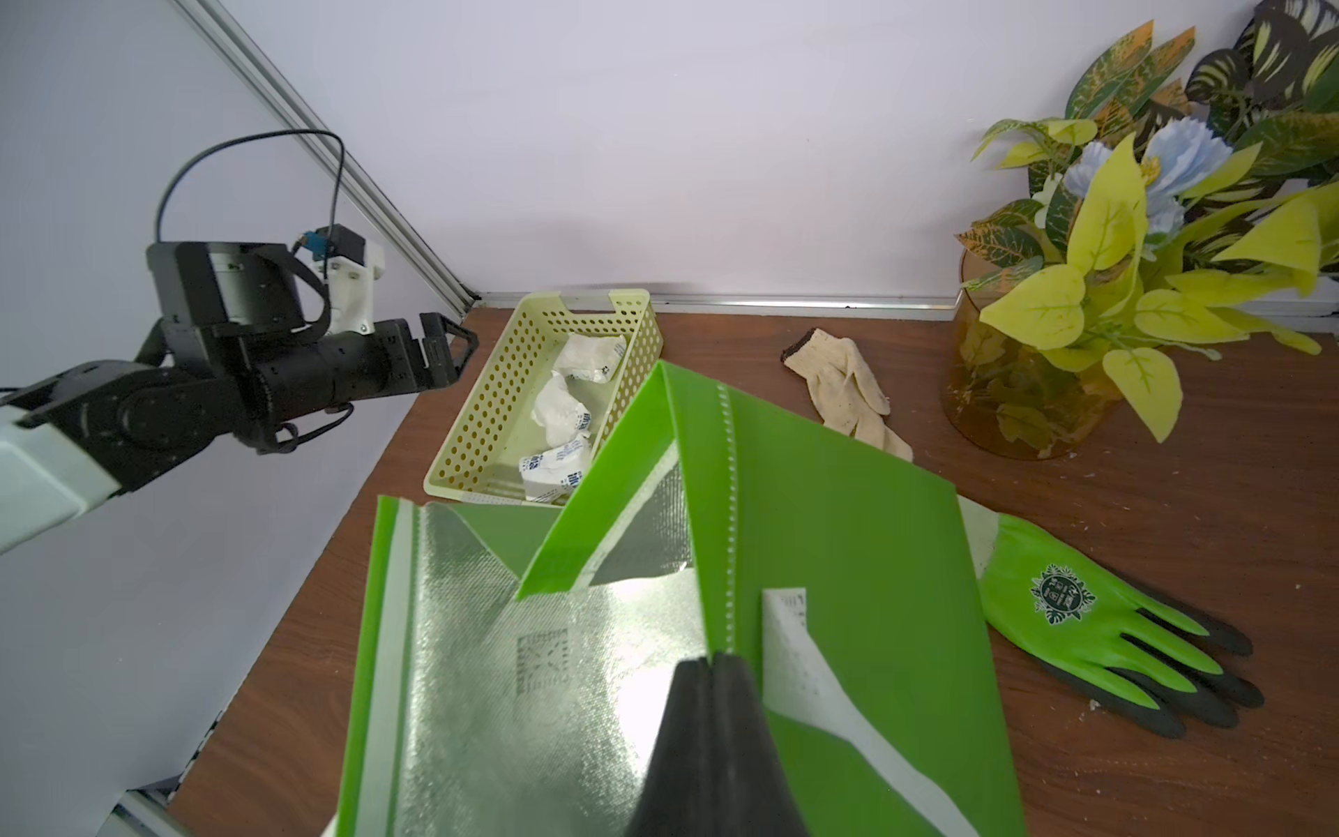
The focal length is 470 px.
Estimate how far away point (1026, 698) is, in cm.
37.0
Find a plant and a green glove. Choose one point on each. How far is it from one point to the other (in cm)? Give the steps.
Plant: at (1104, 300), depth ≈ 27.2 cm
Green glove: at (1104, 632), depth ≈ 36.4 cm
Gap in the image plane ≈ 23.3 cm
Depth gap = 36.4 - 27.2 = 9.2 cm
Total distance = sqrt(gap in the image plane^2 + depth gap^2) = sqrt(23.3^2 + 9.2^2) = 25.1 cm
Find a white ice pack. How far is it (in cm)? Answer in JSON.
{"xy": [588, 358], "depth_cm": 67.0}
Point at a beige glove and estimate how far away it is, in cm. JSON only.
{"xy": [848, 399], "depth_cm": 52.4}
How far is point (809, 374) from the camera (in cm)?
57.5
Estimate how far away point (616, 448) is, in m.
0.168
